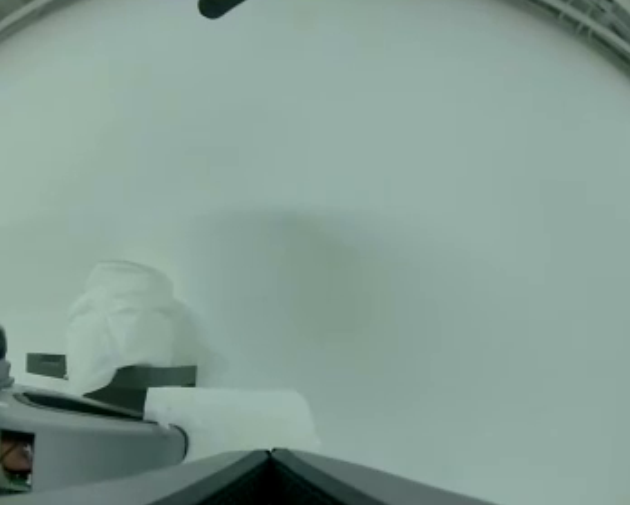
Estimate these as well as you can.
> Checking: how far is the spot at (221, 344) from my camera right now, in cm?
28.4 cm.
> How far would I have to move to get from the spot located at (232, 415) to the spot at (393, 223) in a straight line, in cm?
30.3 cm.
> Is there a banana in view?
No, there's no banana.
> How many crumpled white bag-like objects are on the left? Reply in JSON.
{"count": 1}
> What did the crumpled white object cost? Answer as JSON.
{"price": null, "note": "can't tell from the photo"}
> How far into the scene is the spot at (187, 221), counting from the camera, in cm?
33.8 cm.
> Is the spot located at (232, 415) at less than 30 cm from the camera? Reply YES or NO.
YES.
